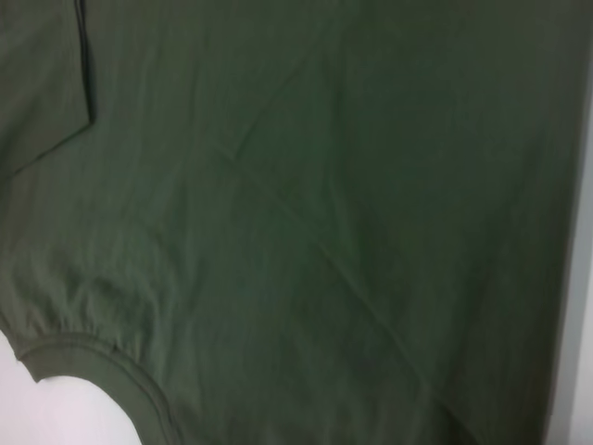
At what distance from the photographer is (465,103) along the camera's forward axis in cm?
21.1

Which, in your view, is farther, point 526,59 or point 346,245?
point 346,245

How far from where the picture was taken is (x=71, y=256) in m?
0.371

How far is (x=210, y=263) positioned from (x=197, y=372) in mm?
55

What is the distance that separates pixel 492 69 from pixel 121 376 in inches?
10.02

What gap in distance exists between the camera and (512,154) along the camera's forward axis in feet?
0.649

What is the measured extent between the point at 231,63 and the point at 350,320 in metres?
0.150

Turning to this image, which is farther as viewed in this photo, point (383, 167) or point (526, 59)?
point (383, 167)

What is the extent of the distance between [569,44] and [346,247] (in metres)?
0.110

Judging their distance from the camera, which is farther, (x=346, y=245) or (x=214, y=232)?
(x=214, y=232)

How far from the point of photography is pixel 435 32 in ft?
0.728

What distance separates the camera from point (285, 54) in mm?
270

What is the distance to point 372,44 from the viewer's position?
0.240 meters

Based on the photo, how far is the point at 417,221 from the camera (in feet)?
0.715

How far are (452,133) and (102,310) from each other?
0.237 m

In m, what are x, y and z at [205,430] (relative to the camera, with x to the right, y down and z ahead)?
(-0.047, 0.101, 0.278)

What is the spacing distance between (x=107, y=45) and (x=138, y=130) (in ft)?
0.243

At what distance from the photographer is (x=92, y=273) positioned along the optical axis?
35.4cm

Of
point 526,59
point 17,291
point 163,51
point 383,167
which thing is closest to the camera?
point 526,59

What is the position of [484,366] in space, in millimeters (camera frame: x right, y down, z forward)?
(64, 50, 199)

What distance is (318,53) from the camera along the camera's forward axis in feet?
0.846

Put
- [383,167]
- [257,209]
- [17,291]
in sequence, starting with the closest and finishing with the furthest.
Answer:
[383,167] < [257,209] < [17,291]

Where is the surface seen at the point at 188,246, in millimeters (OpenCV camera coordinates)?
(-61, 12, 300)
